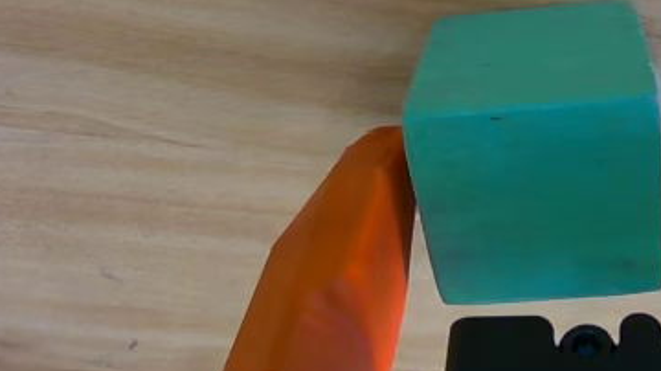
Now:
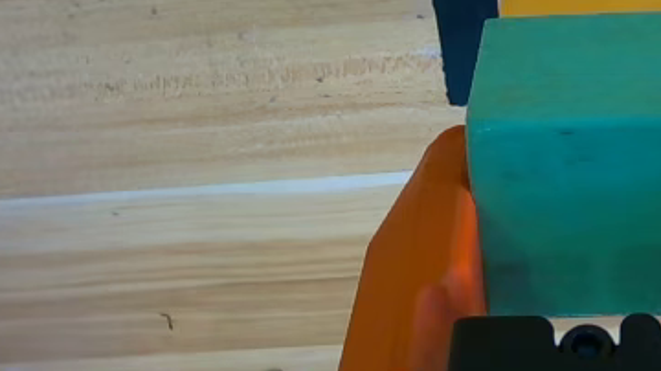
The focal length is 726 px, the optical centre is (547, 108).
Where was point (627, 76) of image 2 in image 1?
moved
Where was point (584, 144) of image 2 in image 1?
moved
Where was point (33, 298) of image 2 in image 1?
out of view
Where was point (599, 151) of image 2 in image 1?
moved
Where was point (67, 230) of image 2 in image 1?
out of view
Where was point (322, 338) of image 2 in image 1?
out of view
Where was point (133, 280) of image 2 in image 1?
out of view
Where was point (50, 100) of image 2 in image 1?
out of view
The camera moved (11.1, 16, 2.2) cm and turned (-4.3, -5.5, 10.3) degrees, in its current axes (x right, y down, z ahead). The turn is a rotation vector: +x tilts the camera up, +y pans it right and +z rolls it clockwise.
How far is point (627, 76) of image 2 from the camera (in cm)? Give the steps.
Same point in image 1: it moved, so can't triangulate
Depth by eye ≈ 11.6 cm
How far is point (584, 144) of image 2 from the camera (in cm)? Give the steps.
Same point in image 1: it moved, so can't triangulate
Depth by eye ≈ 10.8 cm
